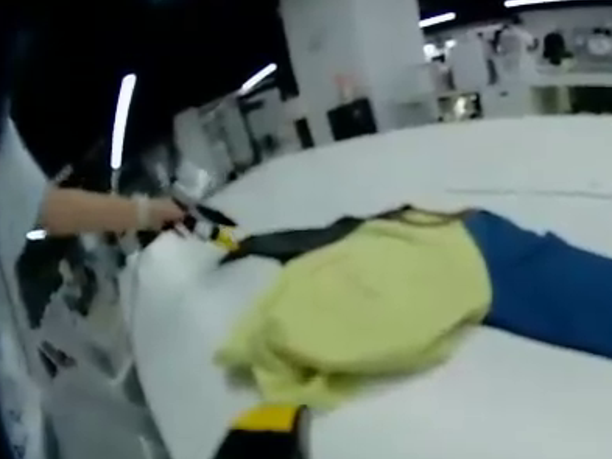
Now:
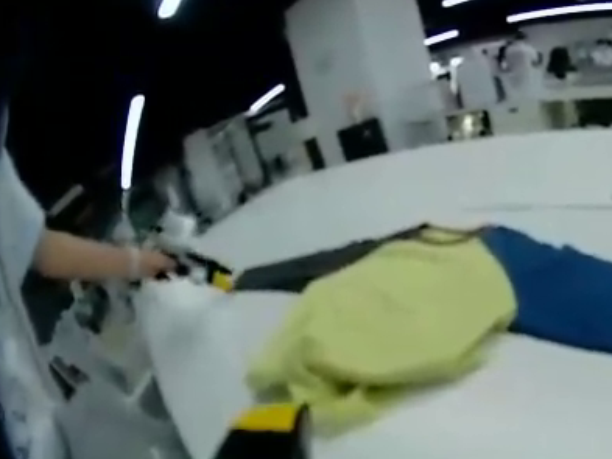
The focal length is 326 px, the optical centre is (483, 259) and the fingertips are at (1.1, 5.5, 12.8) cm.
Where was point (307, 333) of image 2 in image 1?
[273, 315]
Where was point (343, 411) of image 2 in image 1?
[306, 397]
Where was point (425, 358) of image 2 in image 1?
[393, 347]
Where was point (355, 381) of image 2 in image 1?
[317, 368]
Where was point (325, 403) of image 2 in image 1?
[288, 389]
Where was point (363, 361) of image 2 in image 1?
[328, 347]
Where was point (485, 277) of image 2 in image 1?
[462, 263]
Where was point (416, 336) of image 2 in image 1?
[386, 323]
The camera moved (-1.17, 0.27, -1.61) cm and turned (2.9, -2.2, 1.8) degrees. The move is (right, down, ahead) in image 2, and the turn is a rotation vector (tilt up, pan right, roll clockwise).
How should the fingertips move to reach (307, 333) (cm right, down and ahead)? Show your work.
Match in image 1: (273, 315)
Lens distortion: too large to triangulate
Estimated depth ≈ 27.5 cm
Right of the camera ≈ -16.9 cm
Down from the camera ≈ 7.1 cm
Offset = (right, down, depth) − fingertips = (-16.9, 7.1, 27.5) − (1.1, 5.5, 12.8) = (-18.0, 1.6, 14.7) cm
If I closed now, would that point be between the fingertips? no
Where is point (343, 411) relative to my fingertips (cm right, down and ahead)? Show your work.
Match in image 1: (306, 397)
Lens distortion: too large to triangulate
Estimated depth ≈ 24.8 cm
Right of the camera ≈ -12.4 cm
Down from the camera ≈ 13.5 cm
Offset = (right, down, depth) − fingertips = (-12.4, 13.5, 24.8) − (1.1, 5.5, 12.8) = (-13.5, 8.0, 12.0) cm
If I closed now, would that point be between the fingertips? no
